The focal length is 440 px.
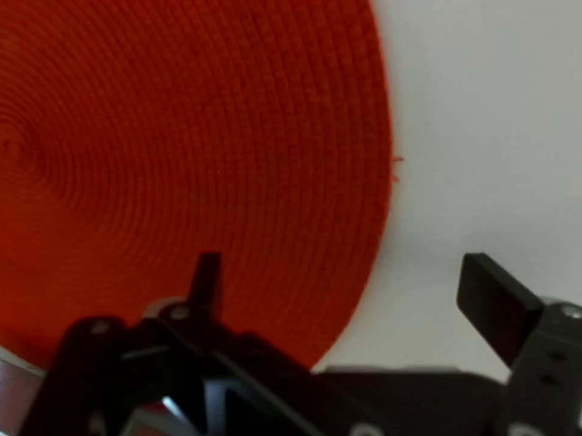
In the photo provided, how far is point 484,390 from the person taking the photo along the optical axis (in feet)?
0.305

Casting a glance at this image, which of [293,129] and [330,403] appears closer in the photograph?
[330,403]

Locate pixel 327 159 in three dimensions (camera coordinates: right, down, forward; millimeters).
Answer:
(14, -22, 172)

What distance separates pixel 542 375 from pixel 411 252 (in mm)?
93

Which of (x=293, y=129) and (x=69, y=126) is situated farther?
(x=69, y=126)

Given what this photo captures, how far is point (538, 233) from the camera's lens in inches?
6.37

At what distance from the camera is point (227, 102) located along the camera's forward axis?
0.174 metres

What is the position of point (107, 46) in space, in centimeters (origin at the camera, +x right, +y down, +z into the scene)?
(-7.6, -7.1, 17.9)

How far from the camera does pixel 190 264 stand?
8.61 inches

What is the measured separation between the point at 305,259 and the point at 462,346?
0.247ft

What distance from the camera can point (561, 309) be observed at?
122mm

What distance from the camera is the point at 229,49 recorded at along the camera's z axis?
0.164 m

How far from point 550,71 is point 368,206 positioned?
7.2 centimetres

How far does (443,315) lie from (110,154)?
16.5 centimetres

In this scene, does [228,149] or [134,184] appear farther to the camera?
[134,184]

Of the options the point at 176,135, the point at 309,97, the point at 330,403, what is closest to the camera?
the point at 330,403

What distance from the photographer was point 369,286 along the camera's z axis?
0.194 metres

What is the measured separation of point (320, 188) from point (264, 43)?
58mm

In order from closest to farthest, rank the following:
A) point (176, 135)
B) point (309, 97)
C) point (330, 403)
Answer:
point (330, 403)
point (309, 97)
point (176, 135)

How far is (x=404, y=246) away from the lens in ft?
0.591

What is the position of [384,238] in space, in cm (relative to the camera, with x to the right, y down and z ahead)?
(3.7, 0.8, 18.2)

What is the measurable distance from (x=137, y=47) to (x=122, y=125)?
0.036 metres

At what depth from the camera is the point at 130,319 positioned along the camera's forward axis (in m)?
0.253
